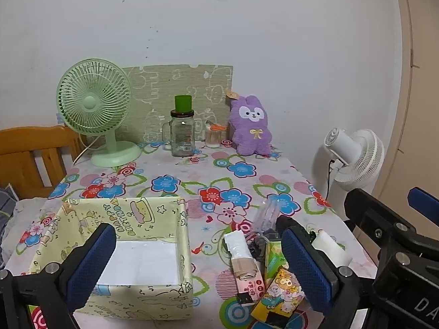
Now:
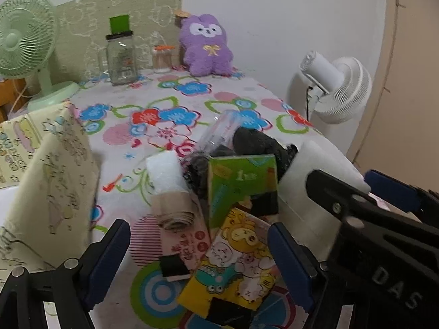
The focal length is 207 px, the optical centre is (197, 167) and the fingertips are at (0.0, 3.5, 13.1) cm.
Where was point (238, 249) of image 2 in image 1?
[283, 288]
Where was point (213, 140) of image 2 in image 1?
[264, 223]
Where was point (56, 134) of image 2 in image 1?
[186, 226]
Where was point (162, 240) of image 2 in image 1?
[238, 285]
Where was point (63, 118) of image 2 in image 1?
[185, 212]
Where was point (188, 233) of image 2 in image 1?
[252, 281]
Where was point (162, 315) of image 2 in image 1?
[238, 324]
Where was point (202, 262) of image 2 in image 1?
[264, 294]
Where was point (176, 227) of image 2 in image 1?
[247, 278]
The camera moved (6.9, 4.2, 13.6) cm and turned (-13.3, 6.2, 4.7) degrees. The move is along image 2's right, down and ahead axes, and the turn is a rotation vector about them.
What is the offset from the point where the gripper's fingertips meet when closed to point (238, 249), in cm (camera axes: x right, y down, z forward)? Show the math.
In image 1: (283, 288)
Lens distortion: too large to triangulate
Depth ~ 12.0 cm
Right of the camera ~ 2.6 cm
Down from the camera ~ 5.2 cm
From the fingertips = (right, down, depth) - fingertips = (2.6, 5.2, 12.0) - (0.0, 3.5, 13.1) = (2.6, 1.7, -1.1) cm
Is that point where the fingertips would close? maybe
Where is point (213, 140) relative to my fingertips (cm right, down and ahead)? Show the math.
In image 1: (264, 223)
Lens distortion: too large to triangulate
Depth ~ 24.7 cm
Right of the camera = (x - centre x) * depth / focal length = (213 - 197) * 24.7 / 207 = 1.9 cm
Down from the camera = (y - centre y) * depth / focal length = (140 - 167) * 24.7 / 207 = -3.2 cm
From the fingertips = (right, down, depth) - fingertips = (1.9, -3.2, 24.7) - (0.0, 3.5, 13.1) = (1.9, -6.7, 11.6) cm
Is that point where the fingertips would close? no
